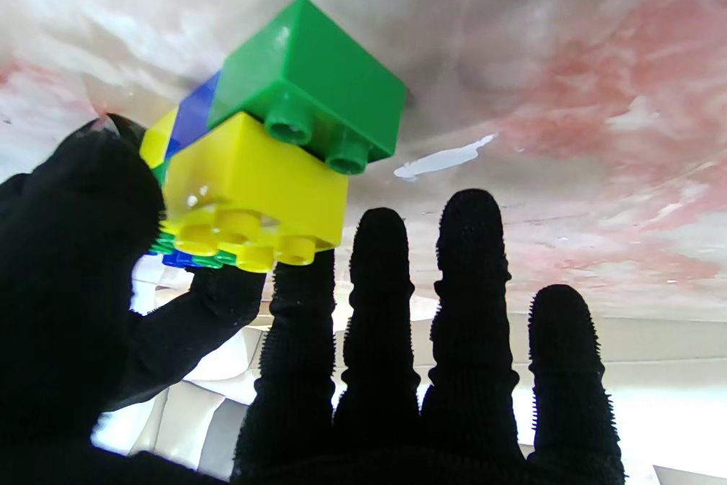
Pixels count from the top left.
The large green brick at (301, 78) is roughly 2.6cm across.
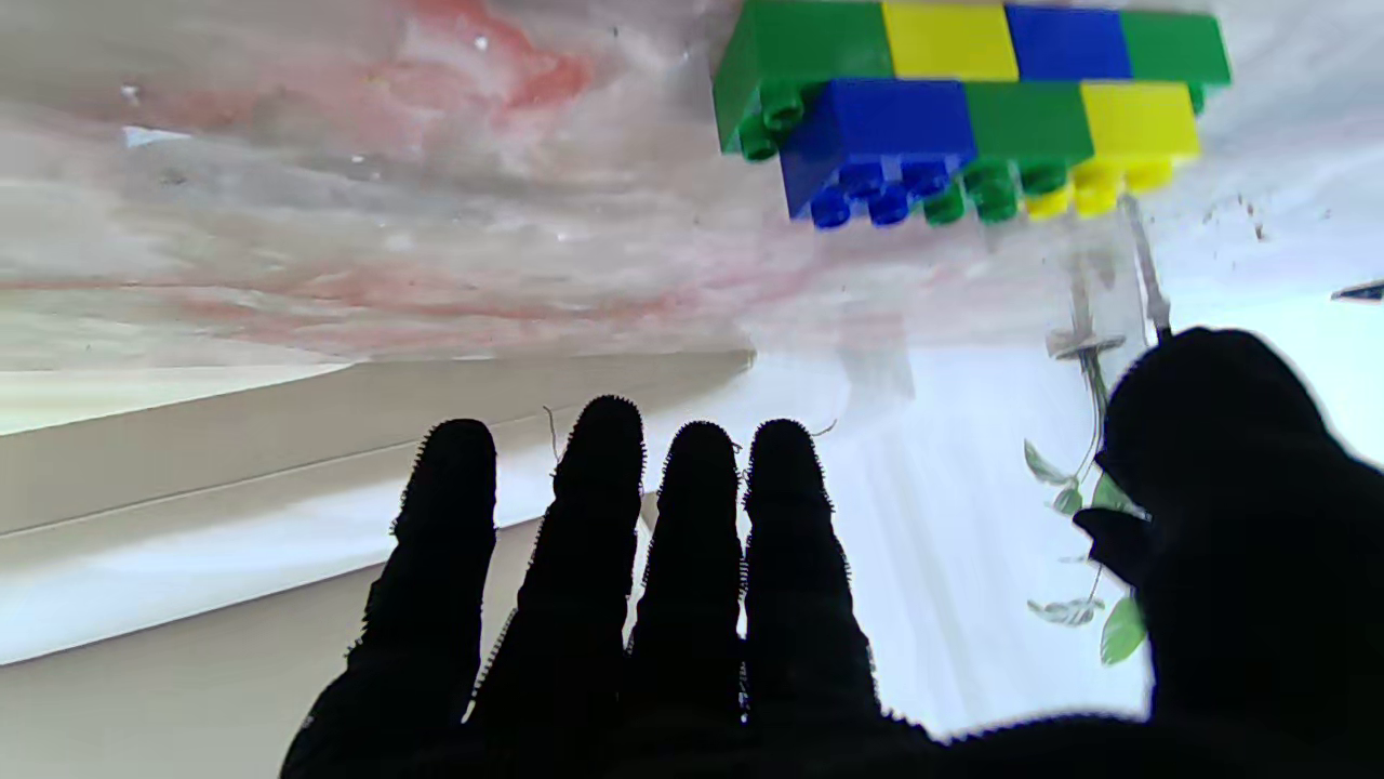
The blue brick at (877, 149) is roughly 4.3cm across.
